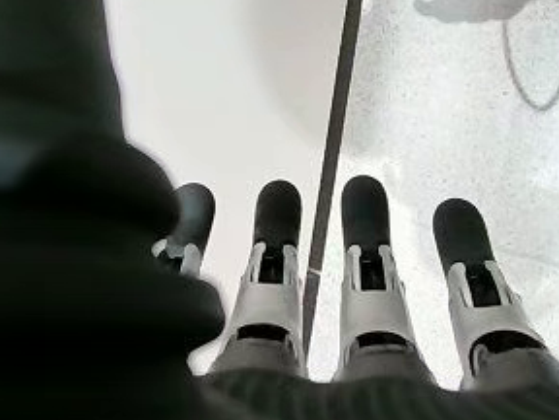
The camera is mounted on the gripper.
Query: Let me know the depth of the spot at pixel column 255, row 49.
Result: About 47 centimetres from the camera.
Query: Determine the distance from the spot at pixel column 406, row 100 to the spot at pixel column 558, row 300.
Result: Best guess: 25 centimetres.
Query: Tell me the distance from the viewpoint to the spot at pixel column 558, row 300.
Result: Estimated at 64 centimetres.
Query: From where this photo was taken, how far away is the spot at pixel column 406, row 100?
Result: Maybe 65 centimetres.
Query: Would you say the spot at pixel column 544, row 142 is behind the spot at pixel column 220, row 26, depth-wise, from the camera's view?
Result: Yes.
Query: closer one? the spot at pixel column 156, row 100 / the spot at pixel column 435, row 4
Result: Should be the spot at pixel column 156, row 100.
